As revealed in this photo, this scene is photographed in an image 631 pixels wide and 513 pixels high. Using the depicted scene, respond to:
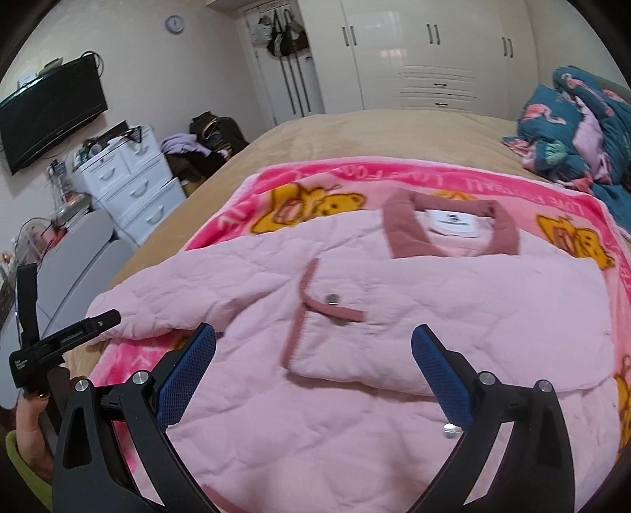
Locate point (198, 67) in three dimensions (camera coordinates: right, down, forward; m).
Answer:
(-1.146, -1.893, 1.619)

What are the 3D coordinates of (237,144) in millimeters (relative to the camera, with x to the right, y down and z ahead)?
(-647, -965, 1806)

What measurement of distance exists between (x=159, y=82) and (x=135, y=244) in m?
1.441

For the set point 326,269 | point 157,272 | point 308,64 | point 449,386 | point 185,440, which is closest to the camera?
point 449,386

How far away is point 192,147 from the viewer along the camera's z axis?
4.552ft

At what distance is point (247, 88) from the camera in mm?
2446

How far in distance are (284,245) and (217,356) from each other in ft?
0.620

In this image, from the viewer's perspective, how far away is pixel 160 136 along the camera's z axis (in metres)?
1.472

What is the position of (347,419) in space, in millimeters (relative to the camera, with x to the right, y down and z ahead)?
(30, 144, 182)

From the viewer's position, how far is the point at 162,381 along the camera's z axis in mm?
64

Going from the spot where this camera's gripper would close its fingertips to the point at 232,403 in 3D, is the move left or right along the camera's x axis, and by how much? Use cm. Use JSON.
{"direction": "left", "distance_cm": 8.4}

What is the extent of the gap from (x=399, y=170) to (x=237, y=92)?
8.994 ft

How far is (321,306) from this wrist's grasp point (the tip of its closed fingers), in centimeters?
12.4

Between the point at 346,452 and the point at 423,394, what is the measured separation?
85mm

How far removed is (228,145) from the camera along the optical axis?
5.474 ft

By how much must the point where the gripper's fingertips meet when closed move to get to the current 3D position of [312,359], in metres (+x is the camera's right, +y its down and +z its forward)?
(-0.003, 0.057, 0.084)

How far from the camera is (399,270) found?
26.8 centimetres

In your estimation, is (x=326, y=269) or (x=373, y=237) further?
(x=373, y=237)

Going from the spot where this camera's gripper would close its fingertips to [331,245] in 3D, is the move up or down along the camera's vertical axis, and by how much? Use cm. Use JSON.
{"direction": "up", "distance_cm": 5.6}

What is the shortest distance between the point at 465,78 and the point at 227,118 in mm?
2303

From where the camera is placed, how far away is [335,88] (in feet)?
6.431

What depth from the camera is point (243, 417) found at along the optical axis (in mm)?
193

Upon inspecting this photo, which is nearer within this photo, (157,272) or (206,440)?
(206,440)

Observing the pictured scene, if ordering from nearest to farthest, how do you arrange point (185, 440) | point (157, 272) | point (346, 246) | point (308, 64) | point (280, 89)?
point (185, 440), point (346, 246), point (157, 272), point (308, 64), point (280, 89)

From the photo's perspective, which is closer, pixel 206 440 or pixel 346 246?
pixel 206 440

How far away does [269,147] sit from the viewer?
954mm

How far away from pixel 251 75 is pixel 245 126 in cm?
80.4
